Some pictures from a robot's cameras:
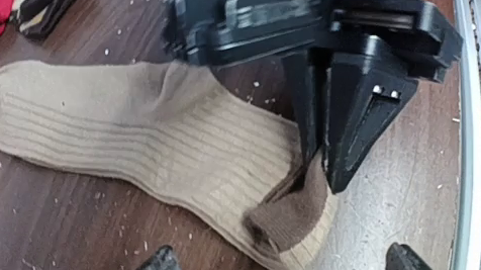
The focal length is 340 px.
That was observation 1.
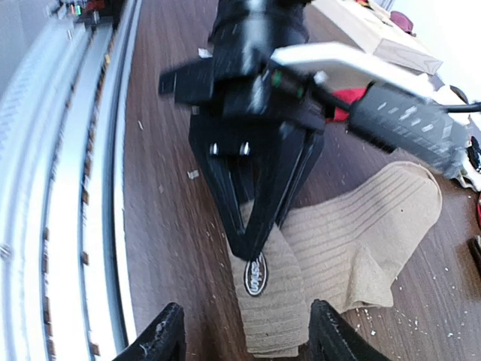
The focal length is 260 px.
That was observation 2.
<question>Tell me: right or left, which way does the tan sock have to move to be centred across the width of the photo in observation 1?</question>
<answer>right</answer>
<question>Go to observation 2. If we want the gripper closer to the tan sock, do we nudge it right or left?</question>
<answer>right</answer>
